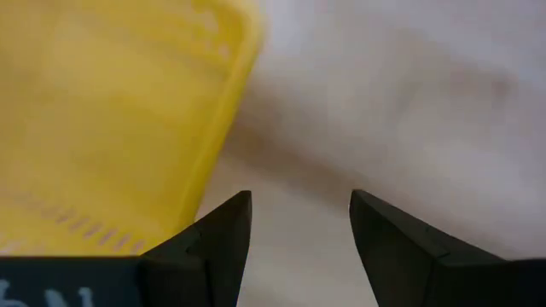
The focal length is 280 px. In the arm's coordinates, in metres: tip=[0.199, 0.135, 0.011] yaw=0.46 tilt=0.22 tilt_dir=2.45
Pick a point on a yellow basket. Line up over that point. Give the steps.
Yellow basket: pixel (124, 69)
Where the gripper would land: (301, 183)
Gap right in the picture ≈ -0.086 m
Gap up in the picture ≈ 0.054 m
Picture right, in the arm's axes = (cos(yaw), sin(yaw)) = (cos(0.46), sin(0.46)) = (0.896, 0.444)
Picture up, in the arm's axes = (-sin(yaw), cos(yaw)) = (-0.444, 0.896)
Move = gap right · picture right + gap up · picture up = -0.086 · (0.896, 0.444) + 0.054 · (-0.444, 0.896) = (-0.101, 0.010) m
New position = tip + move = (0.199, 0.135) + (-0.101, 0.010) = (0.098, 0.145) m
Distance to move = √((-0.101)² + 0.010²) = 0.101 m
Lined up to begin with (within 0.02 m)? 0.101 ≥ 0.02, so no
